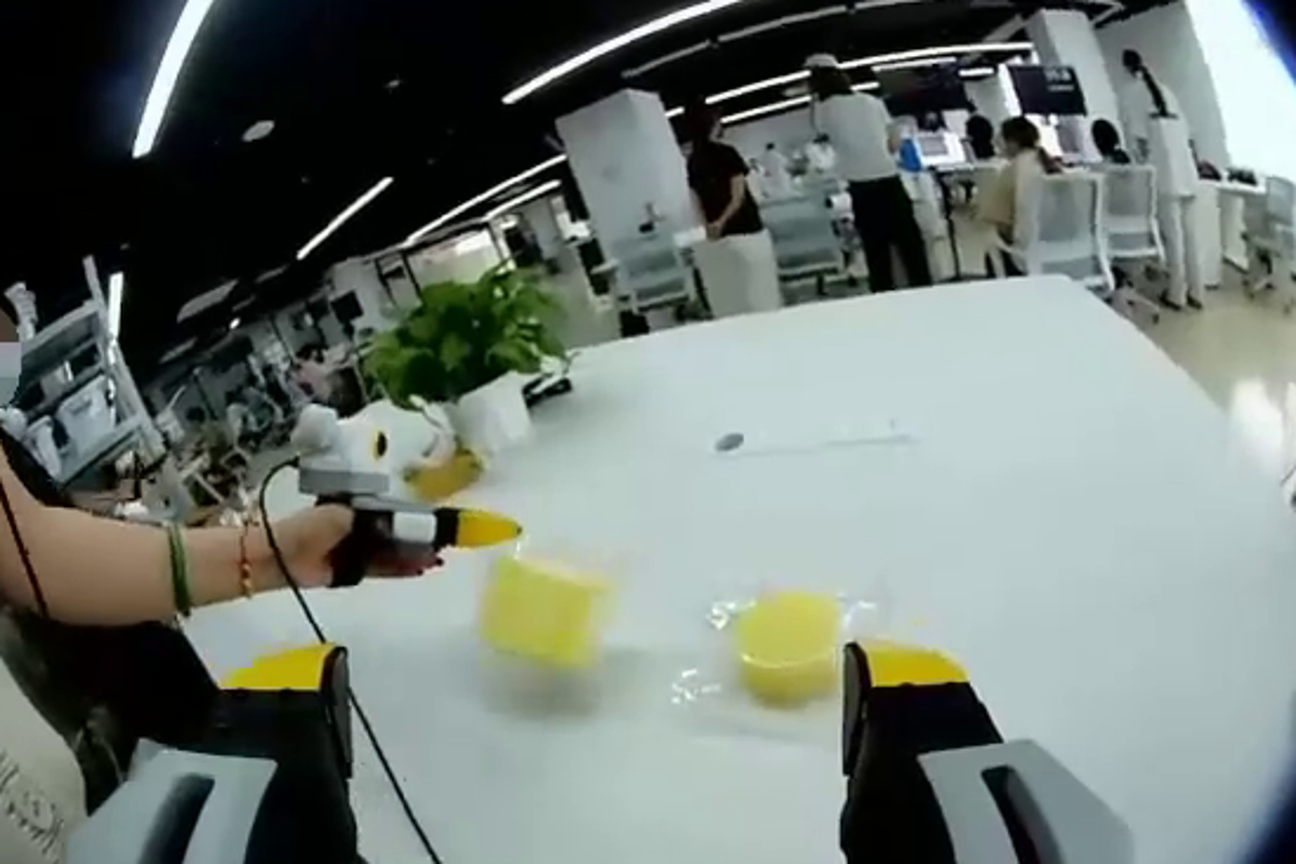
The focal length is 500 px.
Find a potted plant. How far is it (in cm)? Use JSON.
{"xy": [459, 352], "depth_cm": 74.5}
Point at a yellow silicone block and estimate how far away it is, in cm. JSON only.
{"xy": [789, 631], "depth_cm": 29.6}
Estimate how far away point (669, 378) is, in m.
0.92
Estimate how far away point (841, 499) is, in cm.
44.7
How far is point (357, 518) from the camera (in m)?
0.35
